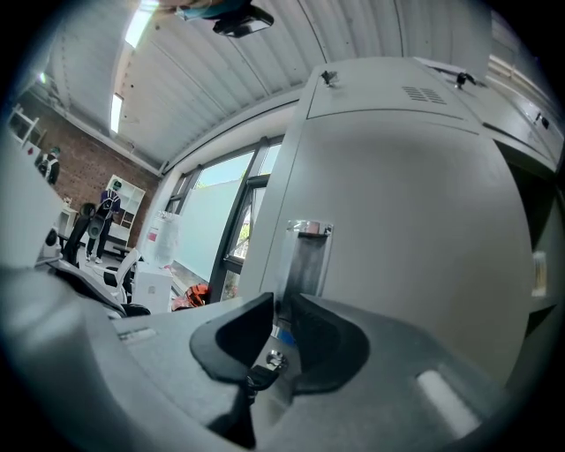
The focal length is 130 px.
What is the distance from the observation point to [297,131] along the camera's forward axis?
0.576 ft

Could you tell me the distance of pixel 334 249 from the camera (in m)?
0.108

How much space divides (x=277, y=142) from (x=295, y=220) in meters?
1.791

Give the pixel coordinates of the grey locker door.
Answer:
(415, 213)

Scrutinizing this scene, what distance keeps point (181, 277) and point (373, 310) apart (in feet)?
7.804

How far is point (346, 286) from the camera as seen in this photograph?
0.087 m

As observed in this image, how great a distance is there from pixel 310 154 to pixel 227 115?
2325mm

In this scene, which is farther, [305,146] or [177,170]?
[177,170]

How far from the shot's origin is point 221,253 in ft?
3.853

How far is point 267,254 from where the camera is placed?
0.125 metres

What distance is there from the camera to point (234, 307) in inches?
2.88

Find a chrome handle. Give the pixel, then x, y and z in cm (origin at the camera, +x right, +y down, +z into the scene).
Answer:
[308, 256], at (2.1, 2.6, 11.3)

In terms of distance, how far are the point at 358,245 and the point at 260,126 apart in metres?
1.853

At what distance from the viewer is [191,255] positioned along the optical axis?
161.6 cm

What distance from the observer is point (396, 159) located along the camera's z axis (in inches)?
3.83

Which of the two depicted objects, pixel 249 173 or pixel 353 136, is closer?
pixel 353 136

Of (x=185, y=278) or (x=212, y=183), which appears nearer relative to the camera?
(x=185, y=278)

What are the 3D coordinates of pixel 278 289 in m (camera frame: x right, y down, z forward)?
(-0.005, 0.056, 0.112)

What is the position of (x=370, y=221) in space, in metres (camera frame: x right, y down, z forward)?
(0.068, -0.004, 0.094)
